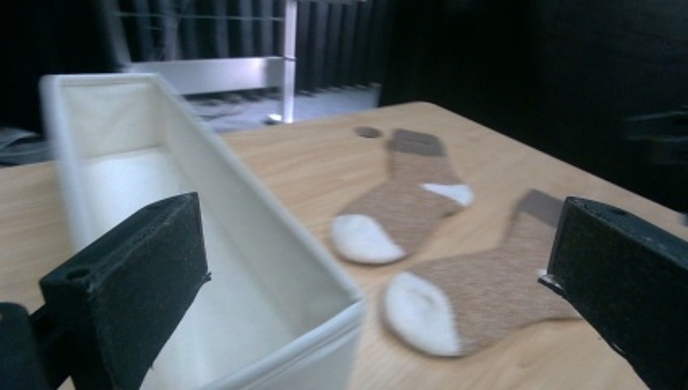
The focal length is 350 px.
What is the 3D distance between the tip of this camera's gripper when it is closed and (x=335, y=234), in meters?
0.24

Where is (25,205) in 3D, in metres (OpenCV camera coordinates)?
(-0.318, 0.010, 0.348)

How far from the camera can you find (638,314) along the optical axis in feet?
0.22

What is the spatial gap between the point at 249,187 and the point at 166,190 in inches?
6.44

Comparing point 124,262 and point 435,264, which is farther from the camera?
point 435,264

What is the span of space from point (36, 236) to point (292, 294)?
250mm

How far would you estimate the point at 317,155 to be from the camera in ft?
1.69

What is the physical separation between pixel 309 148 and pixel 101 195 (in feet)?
0.88

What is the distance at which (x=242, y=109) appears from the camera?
69.48 inches

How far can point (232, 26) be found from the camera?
5.602ft

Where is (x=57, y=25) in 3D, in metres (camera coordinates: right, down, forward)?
(-1.162, -0.690, 1.418)

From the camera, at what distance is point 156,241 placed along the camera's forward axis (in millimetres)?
72

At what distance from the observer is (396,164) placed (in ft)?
1.62

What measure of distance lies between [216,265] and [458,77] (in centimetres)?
112.4

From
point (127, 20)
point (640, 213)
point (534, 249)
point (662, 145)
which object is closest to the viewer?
point (662, 145)

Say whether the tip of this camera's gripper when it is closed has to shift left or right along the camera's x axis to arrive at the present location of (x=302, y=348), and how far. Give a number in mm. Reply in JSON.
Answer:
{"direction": "left", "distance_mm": 29}

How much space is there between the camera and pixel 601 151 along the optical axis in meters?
0.82

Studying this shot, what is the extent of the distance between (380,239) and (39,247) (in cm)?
30.5

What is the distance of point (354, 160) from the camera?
0.52 meters

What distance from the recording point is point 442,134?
641 mm

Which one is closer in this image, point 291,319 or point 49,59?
point 291,319

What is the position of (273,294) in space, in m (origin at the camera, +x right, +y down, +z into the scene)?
(-0.058, 0.081, 0.287)

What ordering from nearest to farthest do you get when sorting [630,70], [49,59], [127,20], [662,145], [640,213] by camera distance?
[662,145] → [640,213] → [630,70] → [49,59] → [127,20]

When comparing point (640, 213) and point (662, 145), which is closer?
point (662, 145)

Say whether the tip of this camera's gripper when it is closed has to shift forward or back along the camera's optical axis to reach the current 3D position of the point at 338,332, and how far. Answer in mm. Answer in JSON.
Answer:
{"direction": "forward", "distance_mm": 67}

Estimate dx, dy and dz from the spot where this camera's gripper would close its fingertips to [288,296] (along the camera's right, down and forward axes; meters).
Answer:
(-0.052, 0.069, 0.153)

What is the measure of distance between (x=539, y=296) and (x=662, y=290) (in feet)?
1.01
